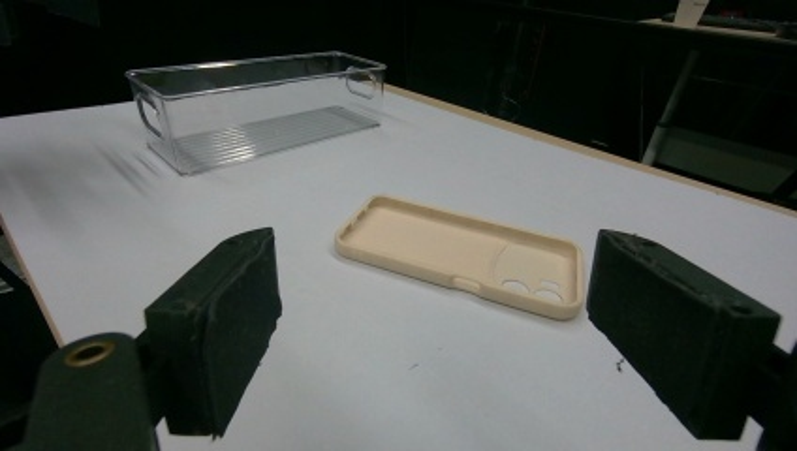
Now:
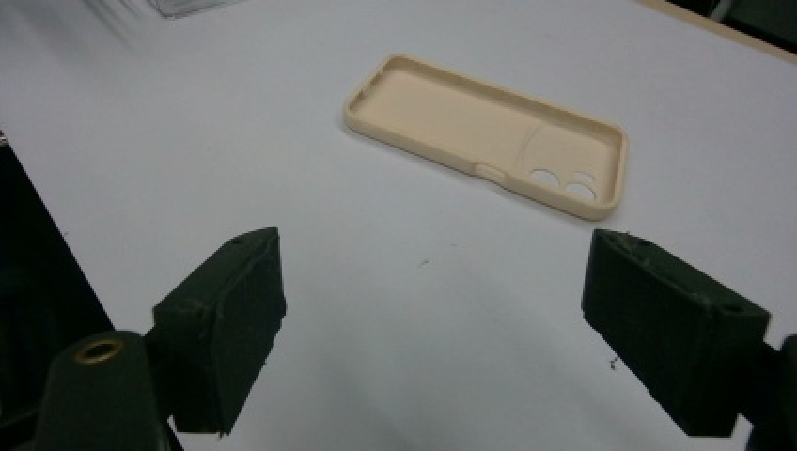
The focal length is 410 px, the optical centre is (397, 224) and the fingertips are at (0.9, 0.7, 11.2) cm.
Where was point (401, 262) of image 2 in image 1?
[392, 366]
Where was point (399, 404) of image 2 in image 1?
out of view
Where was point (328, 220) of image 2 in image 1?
[323, 333]
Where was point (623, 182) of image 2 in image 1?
[582, 285]
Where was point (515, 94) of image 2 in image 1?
[481, 221]
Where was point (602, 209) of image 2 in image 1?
[569, 308]
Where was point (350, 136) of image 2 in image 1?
[341, 261]
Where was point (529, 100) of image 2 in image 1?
[493, 224]
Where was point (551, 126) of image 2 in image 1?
[516, 245]
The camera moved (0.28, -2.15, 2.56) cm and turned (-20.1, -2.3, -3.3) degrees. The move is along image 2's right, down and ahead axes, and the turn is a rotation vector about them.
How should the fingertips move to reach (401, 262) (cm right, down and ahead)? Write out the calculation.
In image 1: (392, 366)
Lens distortion: small
Without the rotation = (392, 366) rotated by (20.1, 2.3, 3.3) degrees = (405, 217)
Disparity in y = 217 - 262 = -45 px
Pixels from centre = 217 - 224 = -7 px
Depth = (focal length * move down - pixels from centre * move ahead) / disparity = (410 * (-2.15) - (-7) * 2.56) / (-45) = (-881.5 - (-17.92)) / (-45) = -863.58 / (-45) = 19.2 cm
Right of the camera = (x - centre x) * depth / focal length = (401 - 397) * 19.2 / 410 = 0.2 cm
Down from the camera = (y - centre y) * depth / focal length = (262 - 224) * 19.2 / 410 = 1.8 cm
From the fingertips = (right, down, depth) - fingertips = (0.2, 1.8, 19.2) - (0.9, 0.7, 11.2) = (-0.7, 1.1, 8.0) cm
Would closing now pinch that exact spot? no
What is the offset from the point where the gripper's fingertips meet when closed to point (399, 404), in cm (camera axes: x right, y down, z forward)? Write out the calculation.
In image 1: out of view, so can't triangulate
Depth by eye ≈ 15.5 cm
Right of the camera = (x - centre x) * depth / focal length = (399 - 397) * 15.5 / 410 = 0.1 cm
Down from the camera = (y - centre y) * depth / focal length = (404 - 224) * 15.5 / 410 = 6.8 cm
From the fingertips = (right, down, depth) - fingertips = (0.1, 6.8, 15.5) - (0.9, 0.7, 11.2) = (-0.8, 6.1, 4.3) cm
Would closing now pinch that exact spot? no
